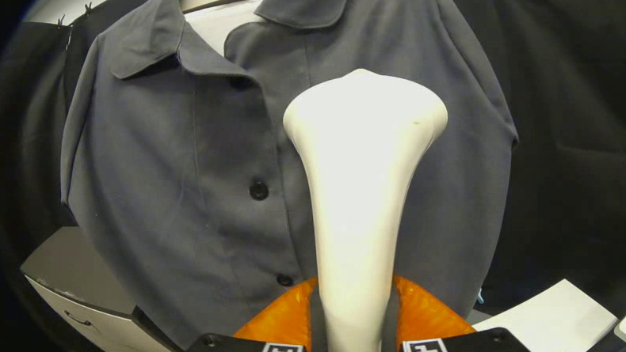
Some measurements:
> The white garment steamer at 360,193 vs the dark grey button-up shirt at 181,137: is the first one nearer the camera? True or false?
true
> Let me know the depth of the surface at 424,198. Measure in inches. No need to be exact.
8 inches
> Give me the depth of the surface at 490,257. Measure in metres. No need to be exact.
0.19 metres
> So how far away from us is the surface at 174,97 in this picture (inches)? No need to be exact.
7 inches
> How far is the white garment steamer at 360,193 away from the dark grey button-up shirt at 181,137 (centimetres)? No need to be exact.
16 centimetres
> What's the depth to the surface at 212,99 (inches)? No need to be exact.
7 inches
